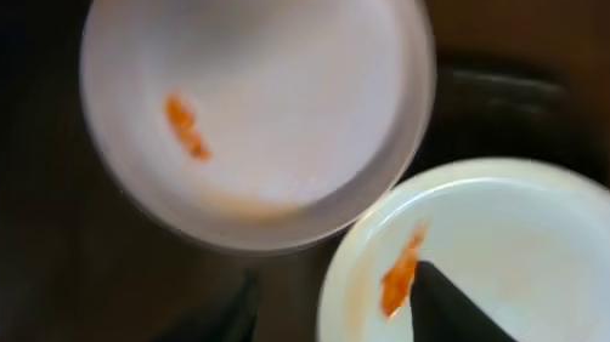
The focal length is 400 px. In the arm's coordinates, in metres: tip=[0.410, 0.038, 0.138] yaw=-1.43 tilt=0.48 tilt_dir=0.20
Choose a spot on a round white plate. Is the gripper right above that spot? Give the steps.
Round white plate: pixel (546, 248)
Spot straight below the gripper: (342, 205)
Gap right in the picture ≈ 0.118 m
Gap up in the picture ≈ -0.024 m
Picture right, in the arm's axes = (cos(yaw), sin(yaw)) = (cos(-1.43), sin(-1.43)) = (0.140, -0.990)
Picture up, in the arm's axes = (-sin(yaw), cos(yaw)) = (0.990, 0.140)
Move = gap right × picture right + gap up × picture up = 0.118 × (0.140, -0.990) + (-0.024) × (0.990, 0.140) = (-0.007, -0.120) m
New position = tip + move = (0.410, 0.038) + (-0.007, -0.120) = (0.403, -0.082) m
Length of the move = √((-0.007)² + (-0.120)²) = 0.120 m
Lined up (within 0.02 m)? 0.120 ≥ 0.02, so no
